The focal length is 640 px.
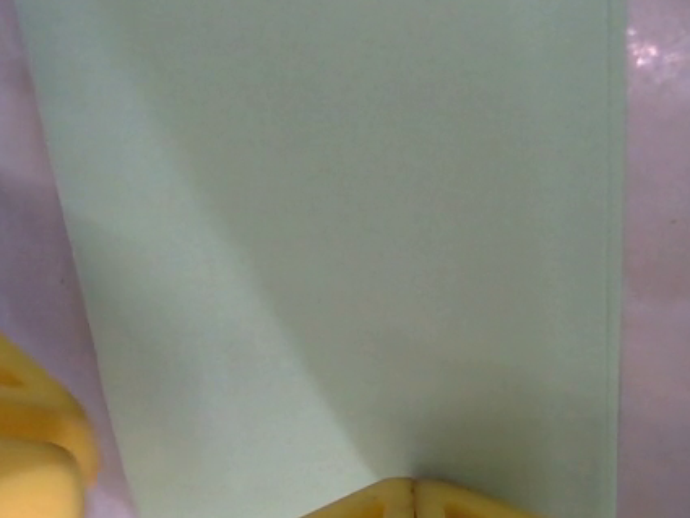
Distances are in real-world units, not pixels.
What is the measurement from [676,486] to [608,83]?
4.4cm

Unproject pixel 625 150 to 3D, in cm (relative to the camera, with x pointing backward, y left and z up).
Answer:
(-6.0, -2.8, 1.1)

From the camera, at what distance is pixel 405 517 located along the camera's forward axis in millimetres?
76

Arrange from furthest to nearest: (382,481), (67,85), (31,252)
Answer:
1. (31,252)
2. (67,85)
3. (382,481)

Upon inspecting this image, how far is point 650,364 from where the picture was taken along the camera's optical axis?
0.212ft

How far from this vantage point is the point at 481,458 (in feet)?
0.270

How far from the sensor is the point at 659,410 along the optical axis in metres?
0.065

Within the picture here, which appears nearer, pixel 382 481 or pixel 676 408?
pixel 676 408

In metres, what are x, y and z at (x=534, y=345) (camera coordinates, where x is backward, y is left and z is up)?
(-0.073, -0.022, -0.010)

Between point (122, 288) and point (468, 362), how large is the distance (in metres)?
0.071

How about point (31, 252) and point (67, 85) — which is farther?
point (31, 252)

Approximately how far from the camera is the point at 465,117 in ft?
0.230

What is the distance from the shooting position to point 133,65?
0.336 ft

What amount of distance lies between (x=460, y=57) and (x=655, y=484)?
0.052 metres

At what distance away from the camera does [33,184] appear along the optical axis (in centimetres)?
13.2

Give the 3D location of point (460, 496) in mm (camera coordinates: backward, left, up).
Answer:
(-81, -15, -31)

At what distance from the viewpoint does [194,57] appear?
0.308 feet

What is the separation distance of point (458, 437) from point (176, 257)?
0.182 ft

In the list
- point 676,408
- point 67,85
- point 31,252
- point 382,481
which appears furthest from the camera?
point 31,252

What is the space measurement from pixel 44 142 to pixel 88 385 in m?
0.053

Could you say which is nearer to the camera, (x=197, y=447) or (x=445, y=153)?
(x=445, y=153)

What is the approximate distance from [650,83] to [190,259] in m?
0.075

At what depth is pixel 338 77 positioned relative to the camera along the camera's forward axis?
79mm
